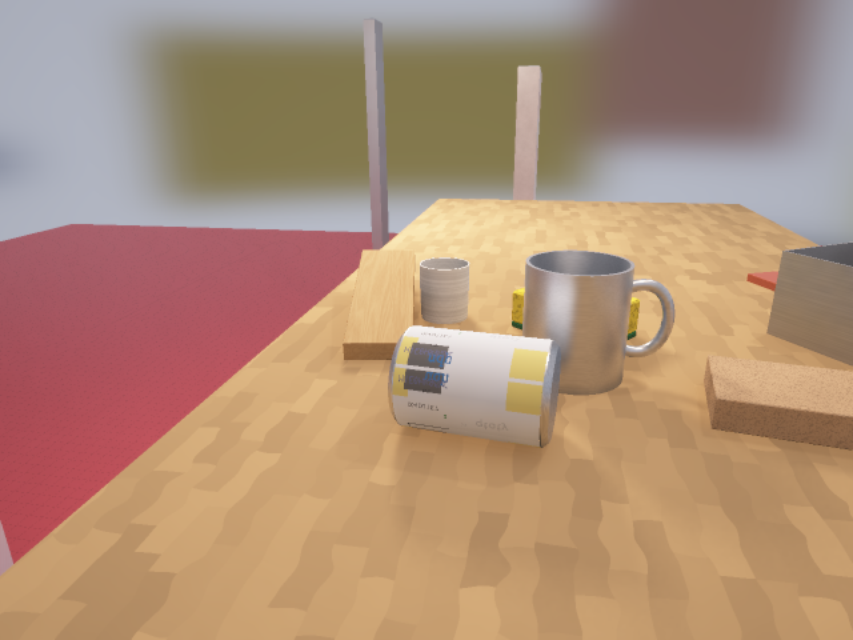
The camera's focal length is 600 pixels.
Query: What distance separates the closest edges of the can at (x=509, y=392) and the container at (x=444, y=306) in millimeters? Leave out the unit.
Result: 176
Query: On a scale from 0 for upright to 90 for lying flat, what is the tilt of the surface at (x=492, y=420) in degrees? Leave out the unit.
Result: 11
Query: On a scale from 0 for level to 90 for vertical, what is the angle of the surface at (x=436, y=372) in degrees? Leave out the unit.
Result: 57
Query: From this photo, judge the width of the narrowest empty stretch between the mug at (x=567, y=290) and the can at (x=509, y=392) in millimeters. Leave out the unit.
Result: 41
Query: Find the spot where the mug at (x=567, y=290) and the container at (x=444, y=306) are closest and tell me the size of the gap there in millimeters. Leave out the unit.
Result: 117
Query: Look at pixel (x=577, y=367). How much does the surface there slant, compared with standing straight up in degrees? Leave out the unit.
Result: 0
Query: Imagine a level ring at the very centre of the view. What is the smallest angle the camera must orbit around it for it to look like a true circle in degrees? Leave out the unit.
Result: 70
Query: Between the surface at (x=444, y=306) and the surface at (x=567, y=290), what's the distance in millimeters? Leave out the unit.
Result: 203
